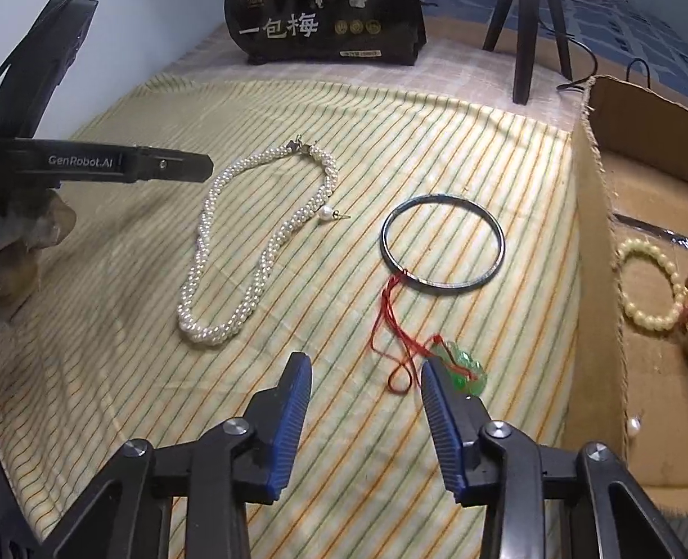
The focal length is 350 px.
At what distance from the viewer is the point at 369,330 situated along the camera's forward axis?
16.8 cm

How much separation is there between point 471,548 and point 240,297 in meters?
0.17

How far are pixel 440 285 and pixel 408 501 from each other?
0.346 feet

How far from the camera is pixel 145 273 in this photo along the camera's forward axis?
0.709ft

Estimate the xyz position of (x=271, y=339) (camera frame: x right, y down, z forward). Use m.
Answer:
(-0.038, 0.031, 0.175)

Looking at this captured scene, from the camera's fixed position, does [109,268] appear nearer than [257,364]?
No

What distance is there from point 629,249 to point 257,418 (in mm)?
211

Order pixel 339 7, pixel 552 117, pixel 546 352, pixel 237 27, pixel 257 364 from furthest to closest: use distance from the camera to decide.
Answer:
pixel 237 27
pixel 339 7
pixel 552 117
pixel 257 364
pixel 546 352

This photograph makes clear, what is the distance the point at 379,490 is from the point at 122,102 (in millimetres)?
561

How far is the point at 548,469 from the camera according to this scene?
64mm

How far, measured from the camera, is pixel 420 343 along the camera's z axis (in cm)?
16.0

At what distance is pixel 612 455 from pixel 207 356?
183mm

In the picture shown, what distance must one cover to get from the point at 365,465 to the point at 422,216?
0.461ft

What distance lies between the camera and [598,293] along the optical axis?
4.56 inches

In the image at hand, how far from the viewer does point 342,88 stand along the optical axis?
0.29 metres

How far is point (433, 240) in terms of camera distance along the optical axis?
18.9 centimetres

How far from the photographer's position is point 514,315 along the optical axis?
0.517ft

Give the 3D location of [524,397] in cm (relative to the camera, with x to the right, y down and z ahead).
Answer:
(8.2, 5.5, 13.7)

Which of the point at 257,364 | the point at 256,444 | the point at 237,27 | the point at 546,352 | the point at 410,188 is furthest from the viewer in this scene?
the point at 237,27

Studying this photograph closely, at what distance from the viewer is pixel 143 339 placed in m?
0.19

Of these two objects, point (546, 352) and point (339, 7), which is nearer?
point (546, 352)

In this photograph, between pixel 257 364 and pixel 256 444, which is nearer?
pixel 256 444

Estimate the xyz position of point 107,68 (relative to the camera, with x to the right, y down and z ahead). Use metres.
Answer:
(-0.377, -0.325, 0.371)
